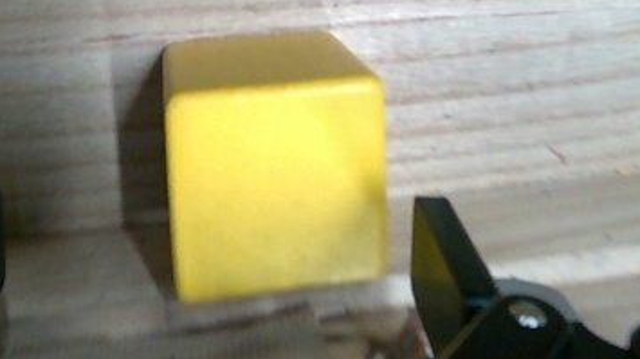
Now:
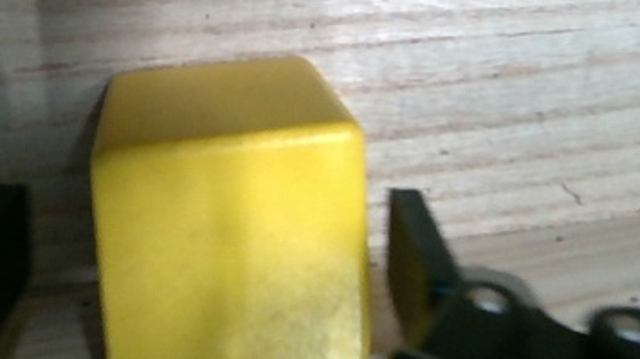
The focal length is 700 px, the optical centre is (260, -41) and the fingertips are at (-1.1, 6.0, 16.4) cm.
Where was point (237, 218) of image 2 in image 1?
[282, 152]
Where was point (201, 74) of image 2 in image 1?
[242, 45]
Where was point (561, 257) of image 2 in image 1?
[547, 206]
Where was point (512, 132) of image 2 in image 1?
[506, 100]
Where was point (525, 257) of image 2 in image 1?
[516, 206]
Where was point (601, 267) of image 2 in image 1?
[580, 214]
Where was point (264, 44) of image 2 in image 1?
[294, 20]
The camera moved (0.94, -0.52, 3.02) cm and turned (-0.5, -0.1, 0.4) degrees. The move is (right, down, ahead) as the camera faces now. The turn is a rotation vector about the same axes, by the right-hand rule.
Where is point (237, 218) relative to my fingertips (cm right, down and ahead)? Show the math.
Same point in image 1: (282, 152)
Lens distortion: small
Without the rotation = (282, 152) rotated by (0.5, 0.1, -0.4) degrees = (284, 145)
Disparity in y = 145 - 218 = -73 px
Pixels from centre = 145 - (-41) = 186 px
Depth = (focal length * move down - pixels from centre * move ahead) / disparity = (700 * (-0.52) - 186 * 3.02) / (-73) = (-364 - 561.72) / (-73) = -925.72 / (-73) = 12.7 cm
Right of the camera = (x - centre x) * depth / focal length = (237 - 260) * 12.7 / 700 = -0.4 cm
Down from the camera = (y - centre y) * depth / focal length = (218 - (-41)) * 12.7 / 700 = 4.7 cm
From the fingertips = (right, down, depth) - fingertips = (-0.4, 4.7, 12.7) - (-1.1, 6.0, 16.4) = (0.7, -1.3, -3.7) cm
Would closing now pinch that exact spot? maybe
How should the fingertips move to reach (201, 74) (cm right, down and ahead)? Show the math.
Same point in image 1: (242, 45)
Lens distortion: small
Without the rotation = (242, 45) rotated by (0.5, 0.1, -0.4) degrees = (244, 39)
Disparity in x = 244 - 201 = 43 px
Pixels from centre = 244 - 260 = -16 px
Depth = (focal length * move right - pixels from centre * move ahead) / disparity = (700 * 0.94 - (-16) * 3.02) / 43 = (658 - (-48.32)) / 43 = 706.32 / 43 = 16.4 cm
Right of the camera = (x - centre x) * depth / focal length = (201 - 260) * 16.4 / 700 = -1.4 cm
Down from the camera = (y - centre y) * depth / focal length = (74 - (-41)) * 16.4 / 700 = 2.7 cm
From the fingertips = (right, down, depth) - fingertips = (-1.4, 2.7, 16.4) - (-1.1, 6.0, 16.4) = (-0.3, -3.3, 0.0) cm
Would closing now pinch that exact spot? no
